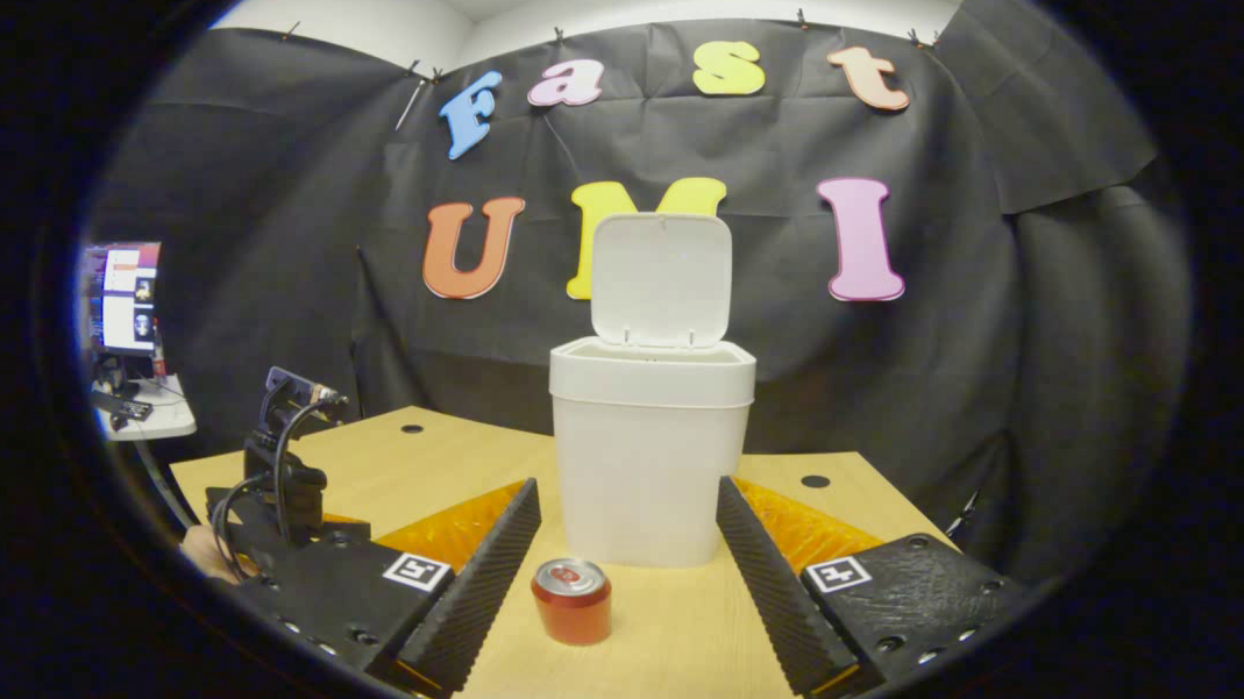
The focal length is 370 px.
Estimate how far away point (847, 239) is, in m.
0.63
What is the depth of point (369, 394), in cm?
89.2
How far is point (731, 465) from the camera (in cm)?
32.3
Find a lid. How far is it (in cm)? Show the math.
Pixel: (663, 252)
Endpoints: (592, 277), (731, 282)
Size in the image = √((731 − 592)² + (282 − 277)²) = 139 px
Actual size ≈ 18.6 cm
Depth = focal length × actual size ÷ size in the image = 370 × 18.6 ÷ 139 = 49.5 cm
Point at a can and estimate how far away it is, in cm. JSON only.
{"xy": [570, 584], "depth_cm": 21.5}
